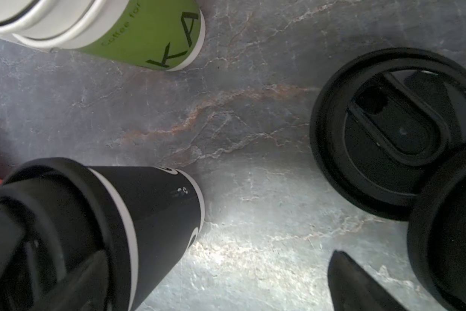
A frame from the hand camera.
<question>Sideways bump of the lid located at x=403, y=105 with the gripper: leading edge is left or right, camera view?</question>
<answer>Right</answer>
<question>Relative to the gripper, which way, left or right in the camera view, is the lid located at x=403, y=105's sideways misalignment?</question>
<answer>Right</answer>
